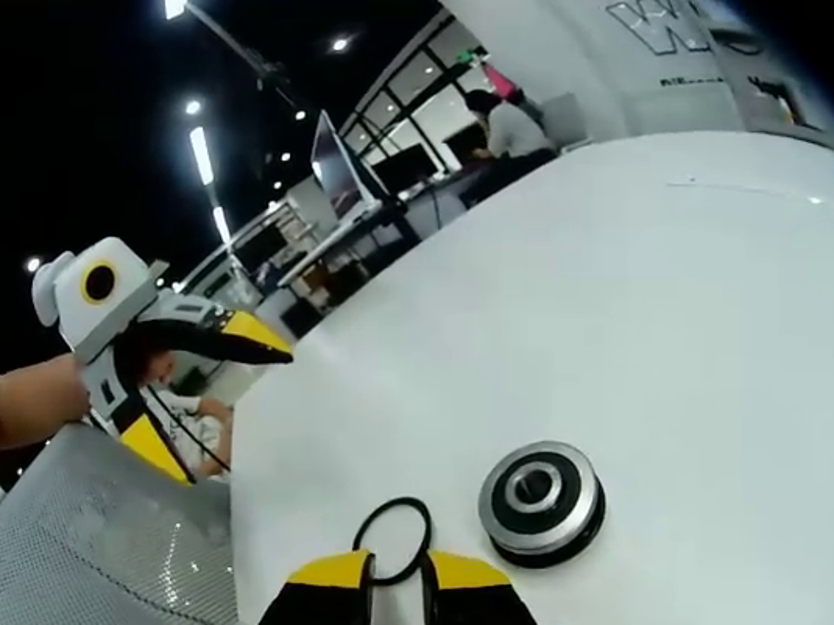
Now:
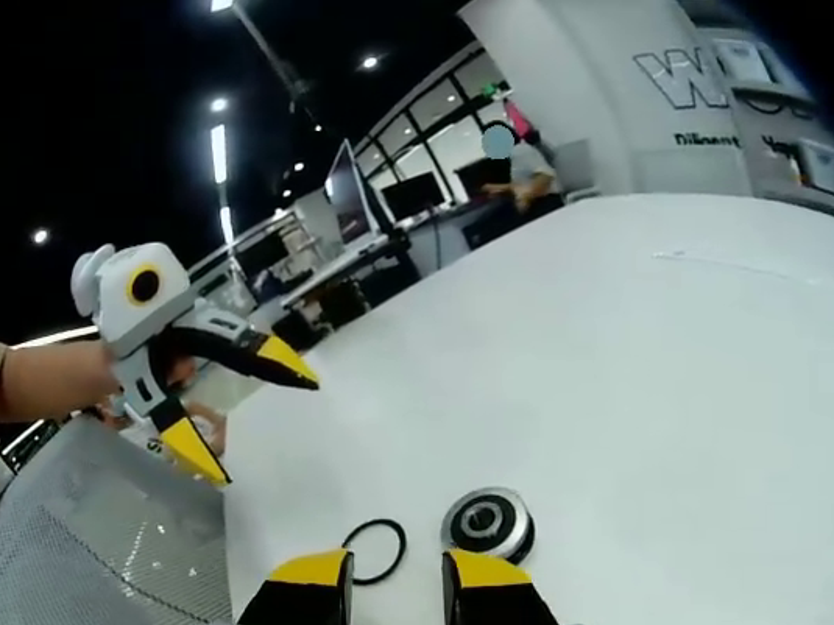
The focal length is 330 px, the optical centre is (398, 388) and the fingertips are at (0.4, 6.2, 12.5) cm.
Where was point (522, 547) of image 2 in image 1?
[592, 521]
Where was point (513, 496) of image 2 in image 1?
[573, 452]
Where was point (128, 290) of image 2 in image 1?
[83, 290]
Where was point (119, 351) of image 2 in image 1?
[84, 356]
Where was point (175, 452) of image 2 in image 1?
[132, 452]
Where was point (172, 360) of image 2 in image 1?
[146, 359]
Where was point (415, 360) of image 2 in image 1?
[422, 320]
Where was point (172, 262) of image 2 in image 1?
[127, 255]
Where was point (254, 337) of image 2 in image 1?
[220, 315]
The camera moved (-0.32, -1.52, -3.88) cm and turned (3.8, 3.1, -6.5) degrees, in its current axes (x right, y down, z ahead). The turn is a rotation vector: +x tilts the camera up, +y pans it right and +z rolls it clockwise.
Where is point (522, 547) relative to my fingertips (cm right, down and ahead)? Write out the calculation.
Same point in image 1: (592, 521)
Lens distortion: too large to triangulate
Depth by eye ≈ 12.4 cm
Right of the camera ≈ 5.4 cm
Down from the camera ≈ 6.9 cm
From the fingertips = (right, down, depth) - fingertips = (5.4, 6.9, 12.4) - (0.4, 6.2, 12.5) = (5.0, 0.7, -0.1) cm
Would the fingertips close on that exact spot? maybe
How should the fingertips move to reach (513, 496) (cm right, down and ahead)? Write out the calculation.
Same point in image 1: (573, 452)
Lens distortion: too large to triangulate
Depth by eye ≈ 14.2 cm
Right of the camera ≈ 5.4 cm
Down from the camera ≈ 5.1 cm
From the fingertips = (right, down, depth) - fingertips = (5.4, 5.1, 14.2) - (0.4, 6.2, 12.5) = (5.0, -1.1, 1.7) cm
Would the fingertips close on that exact spot? no
